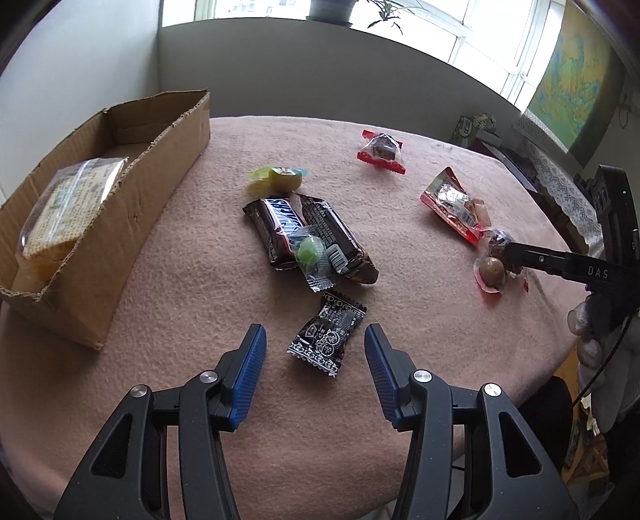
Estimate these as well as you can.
1. distance camera the box at column 132, row 223
I need it in inches. Answer in JSON.
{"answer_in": 4.8}
2. The box at column 132, row 223 is how far from the black candy at column 326, row 340, in inches? Answer in JSON.
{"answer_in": 5.4}
3. Is the tabletop at column 199, row 280 in front of the surface at column 239, row 222, as seen from the camera? Answer in JSON.
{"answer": true}
